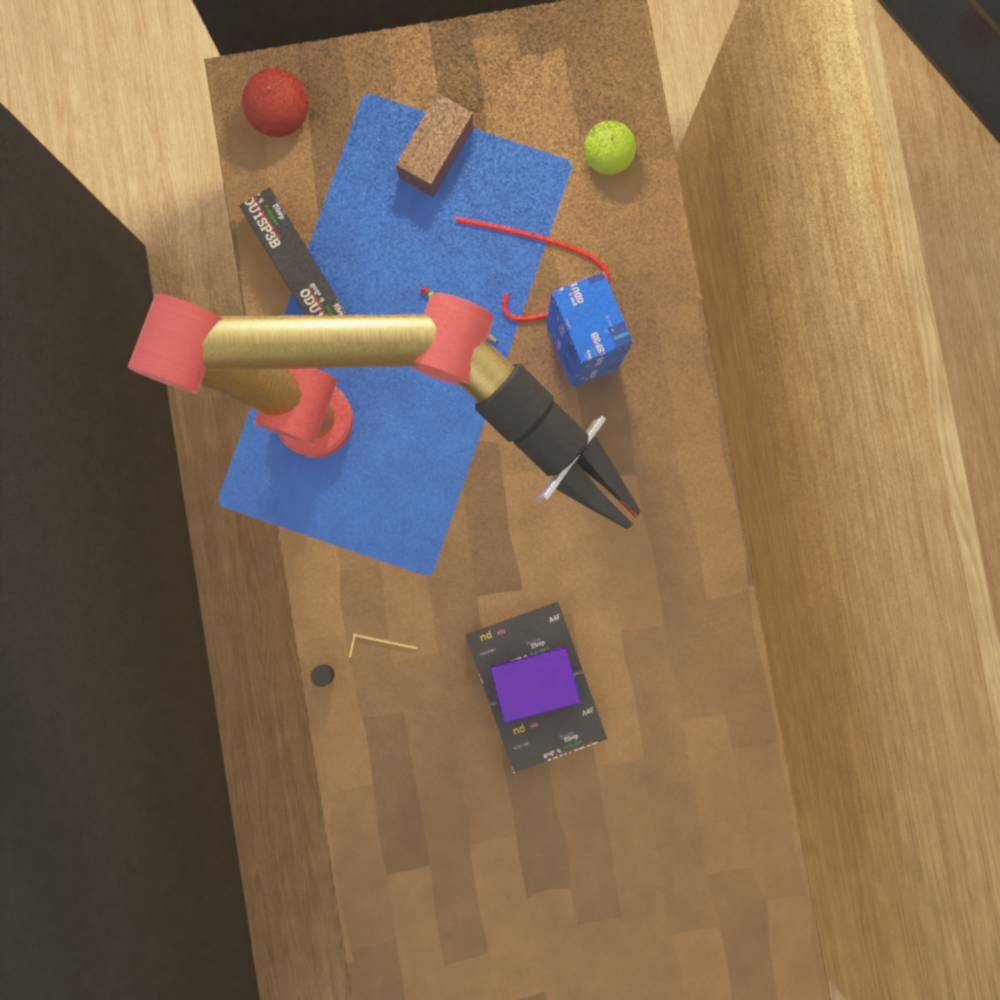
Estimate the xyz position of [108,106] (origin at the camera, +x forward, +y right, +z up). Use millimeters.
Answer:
(2415, -749, 753)

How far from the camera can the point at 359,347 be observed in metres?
1.32

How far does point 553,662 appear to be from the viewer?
153.4 cm

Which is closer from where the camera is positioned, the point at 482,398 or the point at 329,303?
the point at 482,398

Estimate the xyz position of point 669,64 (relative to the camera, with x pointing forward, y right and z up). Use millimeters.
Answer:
(2425, 326, 836)

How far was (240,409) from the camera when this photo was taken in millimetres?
2373

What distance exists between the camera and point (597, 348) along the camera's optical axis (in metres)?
1.44

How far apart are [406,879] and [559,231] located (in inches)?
33.15

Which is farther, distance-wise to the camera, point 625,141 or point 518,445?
point 625,141

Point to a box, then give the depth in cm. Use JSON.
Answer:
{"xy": [290, 255], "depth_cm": 158.0}

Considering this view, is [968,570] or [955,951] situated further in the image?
[955,951]

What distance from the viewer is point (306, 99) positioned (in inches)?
62.65

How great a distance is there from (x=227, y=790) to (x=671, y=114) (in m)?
1.52

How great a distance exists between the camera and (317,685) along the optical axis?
5.102ft

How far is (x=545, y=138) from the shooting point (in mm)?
1637

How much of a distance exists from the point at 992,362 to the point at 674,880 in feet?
4.29

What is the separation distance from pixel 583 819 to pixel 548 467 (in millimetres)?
475

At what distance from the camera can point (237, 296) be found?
2.39m
